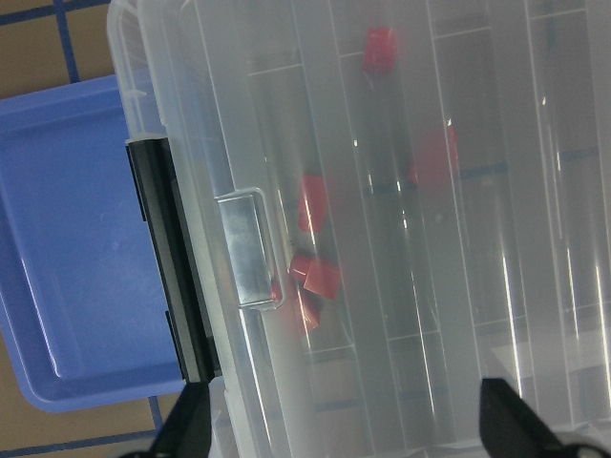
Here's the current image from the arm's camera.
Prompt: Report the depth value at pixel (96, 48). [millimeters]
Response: About 452 mm.

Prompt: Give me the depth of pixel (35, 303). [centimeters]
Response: About 49.0 cm.

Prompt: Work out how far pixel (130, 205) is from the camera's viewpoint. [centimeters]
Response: About 47.3 cm.

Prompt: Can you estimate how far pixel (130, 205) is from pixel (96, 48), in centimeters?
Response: About 16.4 cm.

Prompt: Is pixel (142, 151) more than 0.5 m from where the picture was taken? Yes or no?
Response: No.

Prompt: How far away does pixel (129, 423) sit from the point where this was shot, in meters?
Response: About 0.513 m.

